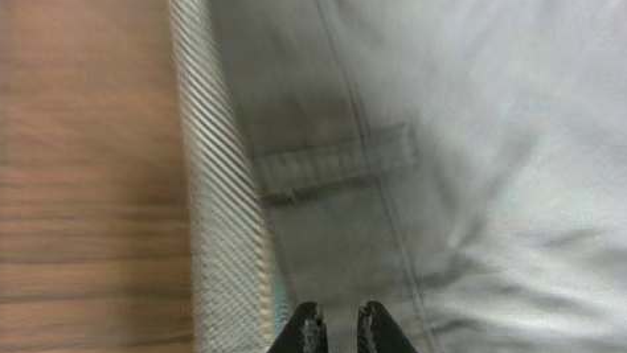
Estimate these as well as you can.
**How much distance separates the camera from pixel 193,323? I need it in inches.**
4.9 inches

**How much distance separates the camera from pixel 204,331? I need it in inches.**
4.8 inches

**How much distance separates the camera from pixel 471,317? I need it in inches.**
4.5 inches

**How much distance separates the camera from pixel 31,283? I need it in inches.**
4.8 inches

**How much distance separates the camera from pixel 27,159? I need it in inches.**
5.0 inches

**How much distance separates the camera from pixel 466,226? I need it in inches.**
4.6 inches

